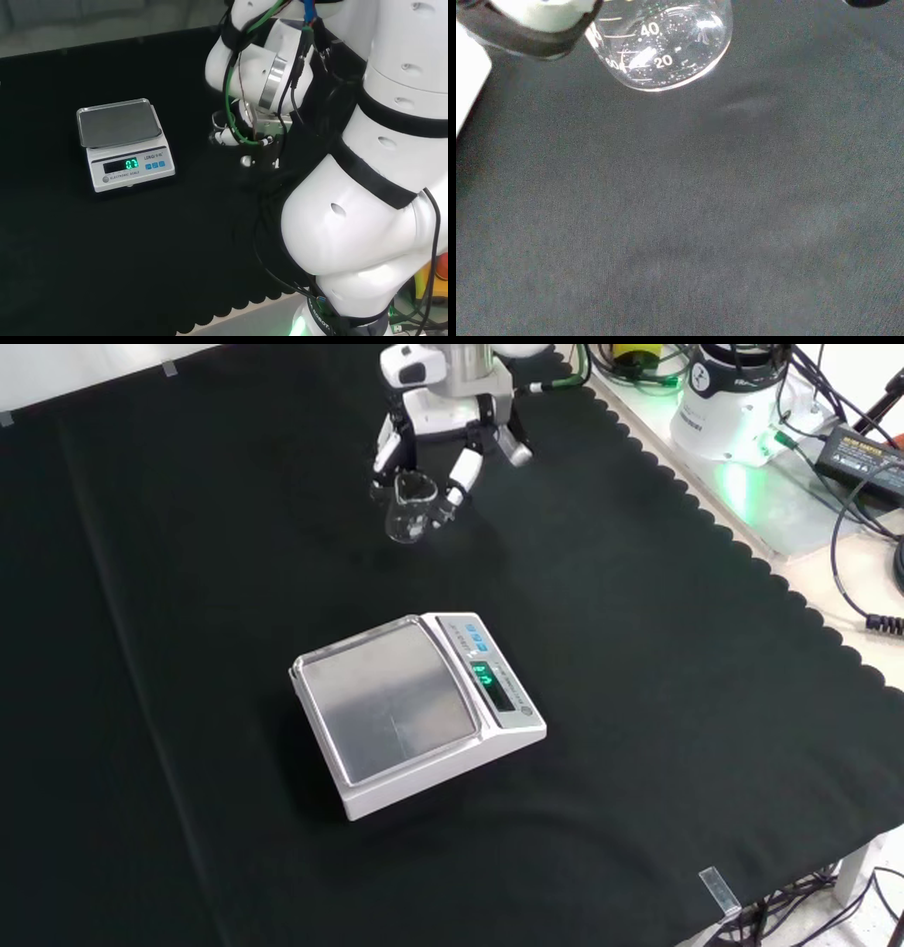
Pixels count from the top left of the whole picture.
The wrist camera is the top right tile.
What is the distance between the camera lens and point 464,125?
0.957 ft

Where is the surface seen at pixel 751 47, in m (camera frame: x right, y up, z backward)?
(0.045, 0.079, -0.282)

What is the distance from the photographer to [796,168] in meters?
0.183

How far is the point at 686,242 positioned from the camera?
16.5 centimetres

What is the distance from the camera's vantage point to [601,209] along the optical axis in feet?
0.628

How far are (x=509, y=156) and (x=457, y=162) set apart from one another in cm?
3.5

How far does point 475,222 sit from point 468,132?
0.099m

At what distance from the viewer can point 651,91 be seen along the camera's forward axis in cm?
26.8

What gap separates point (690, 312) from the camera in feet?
0.465

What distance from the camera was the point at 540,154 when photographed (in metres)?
0.240

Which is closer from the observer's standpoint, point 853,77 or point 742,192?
point 742,192

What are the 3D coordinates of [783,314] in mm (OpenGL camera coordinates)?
(31, -45, -134)

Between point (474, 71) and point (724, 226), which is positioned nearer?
point (724, 226)

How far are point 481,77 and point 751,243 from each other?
0.267 metres

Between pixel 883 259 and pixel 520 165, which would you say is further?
pixel 520 165

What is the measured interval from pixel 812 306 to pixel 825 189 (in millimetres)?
53

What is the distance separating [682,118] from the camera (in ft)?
0.769
